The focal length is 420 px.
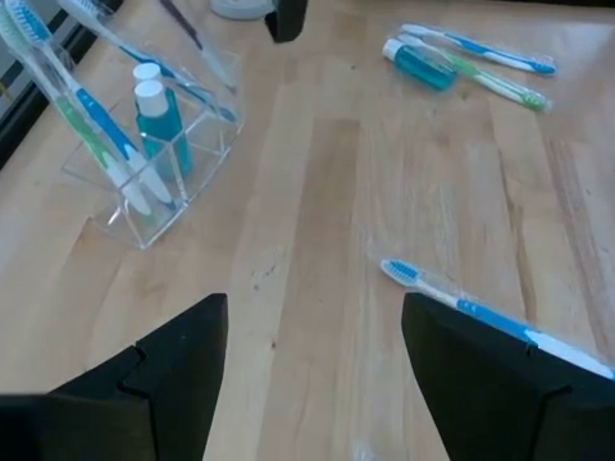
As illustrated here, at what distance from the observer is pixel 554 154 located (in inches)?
16.93

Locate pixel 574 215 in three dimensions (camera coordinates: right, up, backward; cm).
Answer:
(23.7, 1.3, -38.7)

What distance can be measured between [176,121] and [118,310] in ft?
0.539

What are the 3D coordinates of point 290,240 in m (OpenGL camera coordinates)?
(-0.016, -0.008, -0.359)

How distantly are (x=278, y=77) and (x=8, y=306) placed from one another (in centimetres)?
35.9

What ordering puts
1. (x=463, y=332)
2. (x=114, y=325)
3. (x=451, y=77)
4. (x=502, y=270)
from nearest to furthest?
(x=463, y=332)
(x=114, y=325)
(x=502, y=270)
(x=451, y=77)

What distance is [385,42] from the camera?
0.529 m

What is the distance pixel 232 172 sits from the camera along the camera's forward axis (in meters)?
0.399

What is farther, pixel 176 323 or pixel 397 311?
pixel 397 311

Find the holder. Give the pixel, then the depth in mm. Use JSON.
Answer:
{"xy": [169, 172], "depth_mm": 343}

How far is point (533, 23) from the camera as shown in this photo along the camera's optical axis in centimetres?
56.5

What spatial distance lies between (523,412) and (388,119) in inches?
16.38

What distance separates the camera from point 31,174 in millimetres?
385

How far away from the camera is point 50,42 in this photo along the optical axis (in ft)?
0.866

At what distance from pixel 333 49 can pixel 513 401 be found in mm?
518

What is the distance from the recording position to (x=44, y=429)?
1.39 inches

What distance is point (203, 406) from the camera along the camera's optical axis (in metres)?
0.082

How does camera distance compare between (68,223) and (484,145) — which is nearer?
(68,223)
